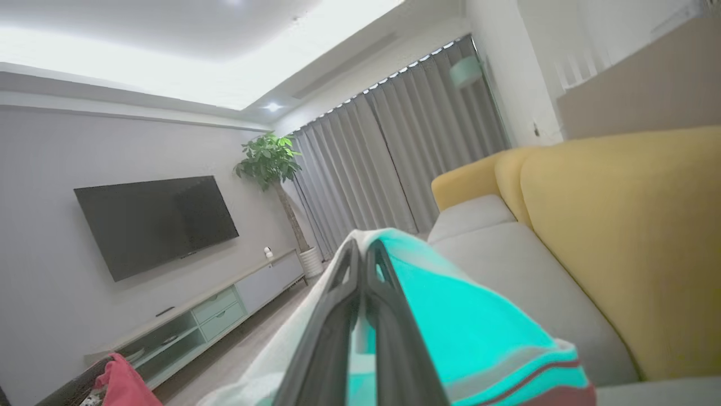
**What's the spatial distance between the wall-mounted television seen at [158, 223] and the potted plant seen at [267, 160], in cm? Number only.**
152.1

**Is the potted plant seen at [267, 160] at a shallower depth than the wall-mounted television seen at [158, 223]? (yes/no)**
no

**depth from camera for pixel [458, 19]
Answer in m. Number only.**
3.154

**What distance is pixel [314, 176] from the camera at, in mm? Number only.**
4156

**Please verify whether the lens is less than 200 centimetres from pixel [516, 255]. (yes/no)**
yes

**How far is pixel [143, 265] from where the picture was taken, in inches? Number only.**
82.2

